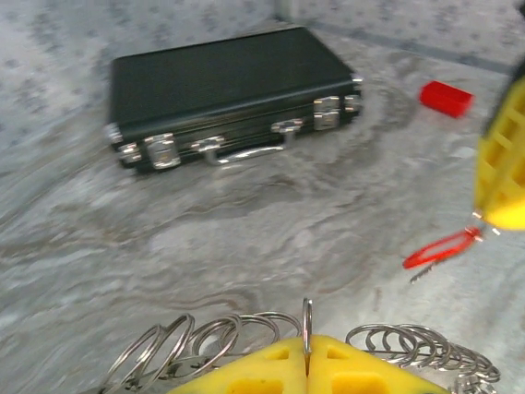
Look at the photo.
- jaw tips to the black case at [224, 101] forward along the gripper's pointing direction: 352 millimeters
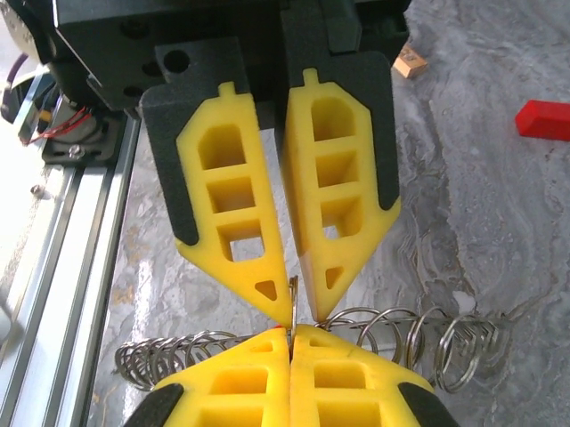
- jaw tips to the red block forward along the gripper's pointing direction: 312 millimeters
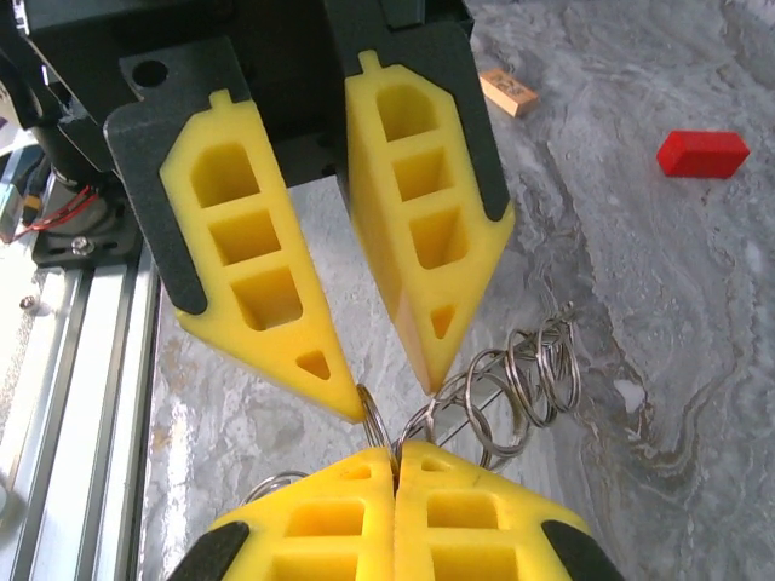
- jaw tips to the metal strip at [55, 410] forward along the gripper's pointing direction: 150 millimeters
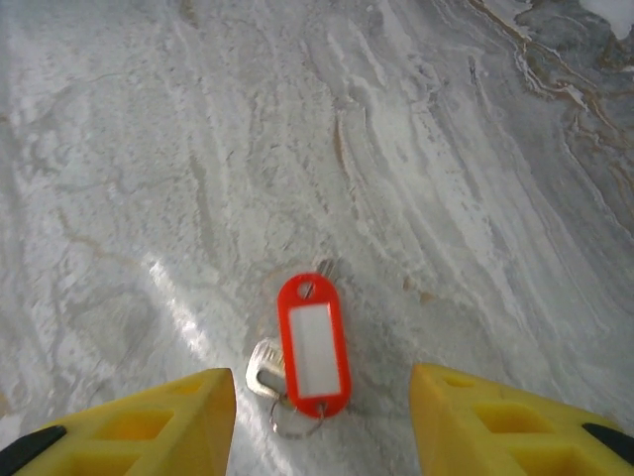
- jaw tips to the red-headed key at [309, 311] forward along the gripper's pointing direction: 43 millimeters
